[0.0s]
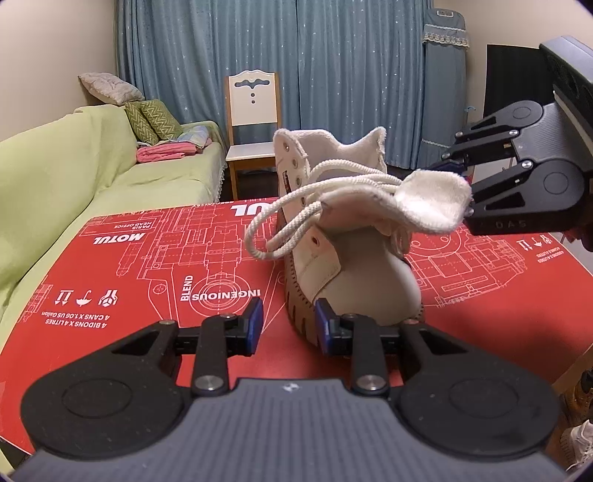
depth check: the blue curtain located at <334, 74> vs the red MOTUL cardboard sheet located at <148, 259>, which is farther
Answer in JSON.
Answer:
{"estimate": "blue curtain"}
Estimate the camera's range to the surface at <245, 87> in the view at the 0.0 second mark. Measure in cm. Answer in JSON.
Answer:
{"estimate_cm": 175}
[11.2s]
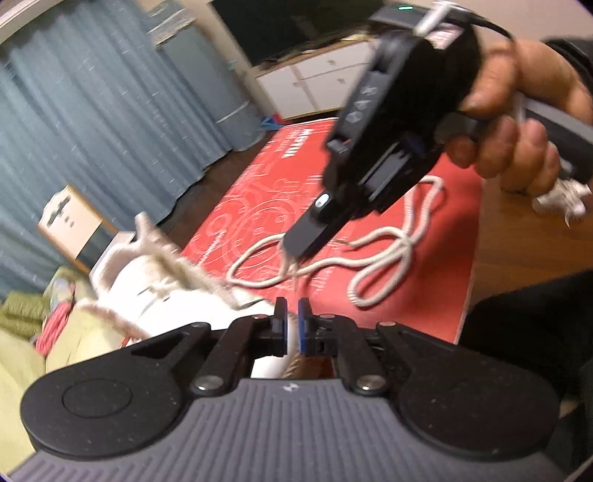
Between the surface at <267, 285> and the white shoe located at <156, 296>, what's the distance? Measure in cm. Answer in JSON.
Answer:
{"estimate_cm": 12}
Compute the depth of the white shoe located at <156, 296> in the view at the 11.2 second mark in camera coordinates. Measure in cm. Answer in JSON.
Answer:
{"estimate_cm": 23}
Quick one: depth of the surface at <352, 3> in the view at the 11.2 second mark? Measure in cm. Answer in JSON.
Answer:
{"estimate_cm": 124}
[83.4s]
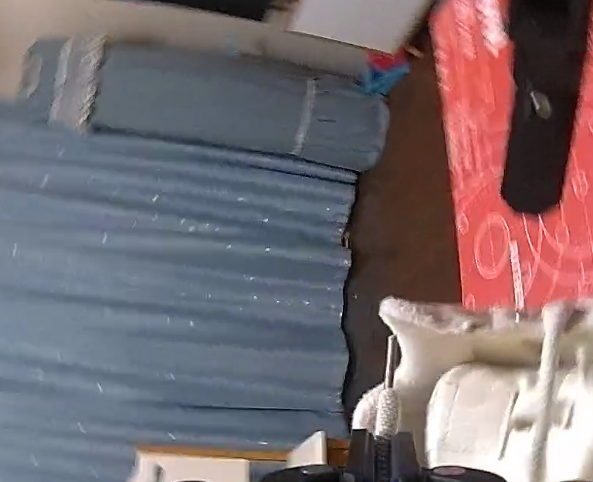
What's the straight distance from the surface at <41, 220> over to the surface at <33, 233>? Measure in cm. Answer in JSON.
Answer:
{"estimate_cm": 7}
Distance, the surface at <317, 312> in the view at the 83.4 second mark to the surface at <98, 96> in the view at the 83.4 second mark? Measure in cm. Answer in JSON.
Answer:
{"estimate_cm": 141}
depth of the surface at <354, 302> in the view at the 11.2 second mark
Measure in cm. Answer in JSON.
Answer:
{"estimate_cm": 23}
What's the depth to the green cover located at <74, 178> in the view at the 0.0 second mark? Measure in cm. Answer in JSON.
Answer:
{"estimate_cm": 98}
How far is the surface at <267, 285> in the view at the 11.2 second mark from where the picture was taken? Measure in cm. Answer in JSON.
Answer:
{"estimate_cm": 29}
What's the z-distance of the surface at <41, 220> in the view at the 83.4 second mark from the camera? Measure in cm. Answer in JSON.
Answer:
{"estimate_cm": 249}
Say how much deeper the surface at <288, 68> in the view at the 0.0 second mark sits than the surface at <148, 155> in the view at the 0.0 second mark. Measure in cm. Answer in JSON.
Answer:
{"estimate_cm": 43}
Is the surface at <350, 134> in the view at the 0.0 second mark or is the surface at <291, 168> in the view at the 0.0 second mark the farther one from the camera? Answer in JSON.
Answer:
{"estimate": "surface at <350, 134> in the view at the 0.0 second mark"}
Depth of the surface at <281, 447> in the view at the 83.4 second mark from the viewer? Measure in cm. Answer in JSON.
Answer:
{"estimate_cm": 233}
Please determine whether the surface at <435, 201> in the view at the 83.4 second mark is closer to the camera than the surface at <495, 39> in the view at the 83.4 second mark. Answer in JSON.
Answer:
{"estimate": false}
